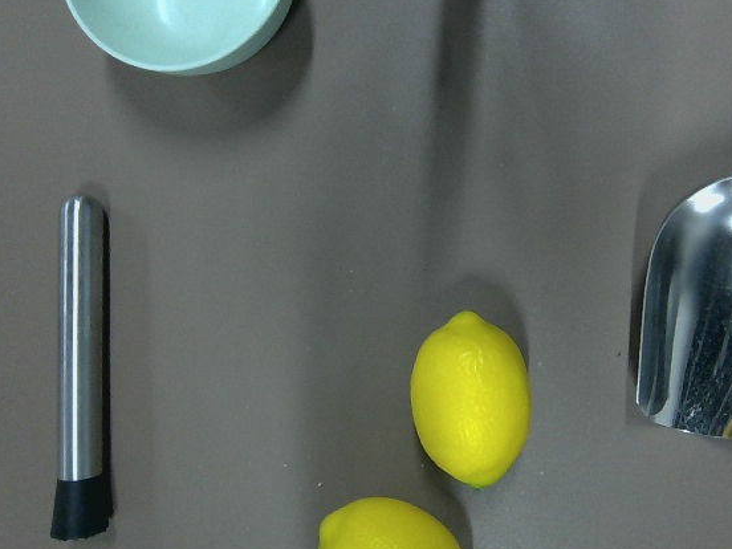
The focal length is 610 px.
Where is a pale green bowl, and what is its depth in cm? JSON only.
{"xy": [171, 12], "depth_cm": 38.0}
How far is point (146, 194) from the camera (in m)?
0.389
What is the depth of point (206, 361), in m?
0.384
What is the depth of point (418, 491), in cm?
36.9
